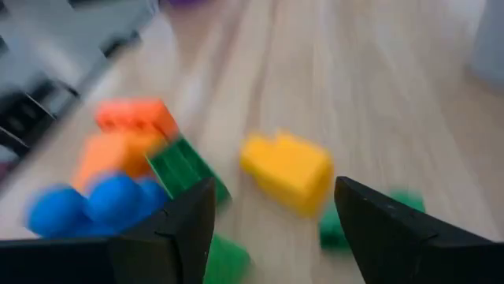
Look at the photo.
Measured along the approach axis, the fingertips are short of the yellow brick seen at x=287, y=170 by 0.03 m.
